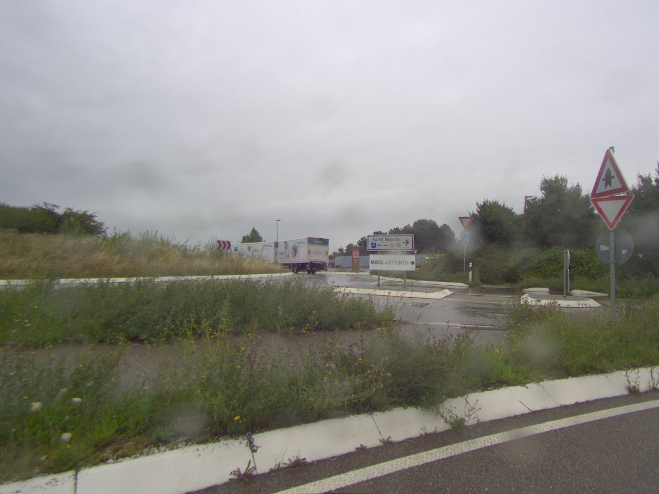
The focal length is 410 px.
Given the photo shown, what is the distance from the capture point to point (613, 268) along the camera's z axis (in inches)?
882

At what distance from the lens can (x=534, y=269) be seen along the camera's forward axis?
24166mm

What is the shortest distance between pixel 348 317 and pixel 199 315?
2.56m

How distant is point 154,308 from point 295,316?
7.26 feet

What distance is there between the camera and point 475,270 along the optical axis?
26.6 metres

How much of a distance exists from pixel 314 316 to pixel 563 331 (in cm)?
374

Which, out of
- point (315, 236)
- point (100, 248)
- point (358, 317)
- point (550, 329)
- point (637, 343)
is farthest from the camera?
point (315, 236)

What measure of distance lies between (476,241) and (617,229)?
1260 centimetres

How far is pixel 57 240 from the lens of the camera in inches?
877

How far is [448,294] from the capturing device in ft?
47.1

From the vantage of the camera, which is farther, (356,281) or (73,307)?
(356,281)

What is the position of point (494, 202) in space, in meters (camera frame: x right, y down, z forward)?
(16.92, -4.37, 41.03)

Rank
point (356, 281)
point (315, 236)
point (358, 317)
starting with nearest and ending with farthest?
1. point (358, 317)
2. point (356, 281)
3. point (315, 236)

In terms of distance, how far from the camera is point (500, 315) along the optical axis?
7.44 m

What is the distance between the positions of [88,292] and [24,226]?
97.2ft

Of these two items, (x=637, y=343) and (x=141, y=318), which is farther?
(x=141, y=318)

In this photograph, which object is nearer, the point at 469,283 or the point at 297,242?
the point at 469,283

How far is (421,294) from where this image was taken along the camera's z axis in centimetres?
1377

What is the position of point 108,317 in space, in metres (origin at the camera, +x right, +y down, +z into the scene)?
(-3.20, 0.98, 5.96)

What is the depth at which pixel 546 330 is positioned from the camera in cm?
490

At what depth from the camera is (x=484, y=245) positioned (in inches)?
1171

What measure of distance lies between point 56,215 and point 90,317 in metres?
34.2

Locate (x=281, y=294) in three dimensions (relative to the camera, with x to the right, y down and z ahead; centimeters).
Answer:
(-93, 89, 783)
